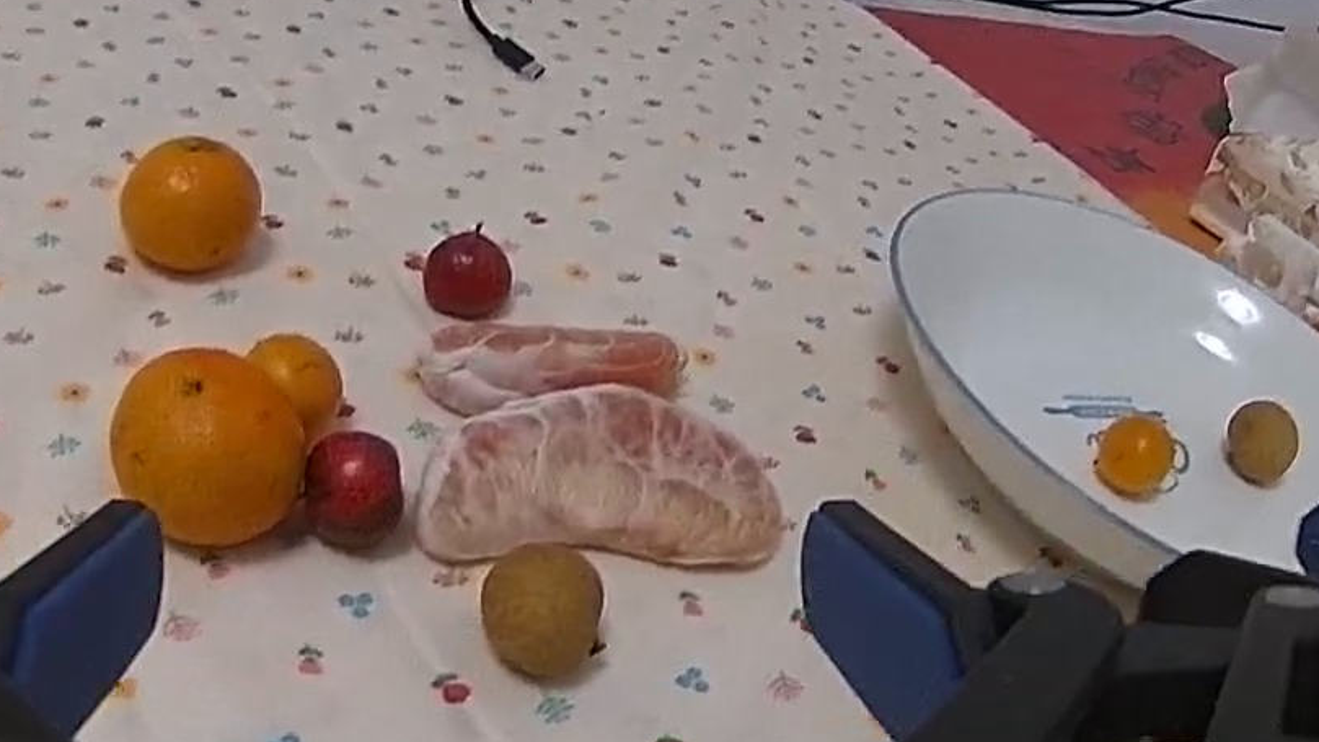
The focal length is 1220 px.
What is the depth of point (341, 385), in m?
0.309
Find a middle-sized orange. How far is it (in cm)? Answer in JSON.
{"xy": [305, 375], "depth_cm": 27.7}
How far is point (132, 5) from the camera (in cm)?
48.8
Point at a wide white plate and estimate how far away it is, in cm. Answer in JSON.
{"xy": [1049, 315], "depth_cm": 39.9}
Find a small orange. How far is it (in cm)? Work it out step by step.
Position in the image: (188, 198)
Edges: (119, 204), (261, 204)
Size in pixels = 261 - 119 = 142 px
True size ≈ 4.0 cm
Depth = focal length × true size / size in pixels = 1220 × 4.0 / 142 = 34.4 cm
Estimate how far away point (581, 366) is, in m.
0.304
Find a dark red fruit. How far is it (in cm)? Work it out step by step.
Position in the image: (351, 478)
Edges: (353, 431), (353, 548)
Size in pixels = 548 - 431 = 117 px
True size ≈ 2.5 cm
Depth = focal length × true size / size in pixels = 1220 × 2.5 / 117 = 26.1 cm
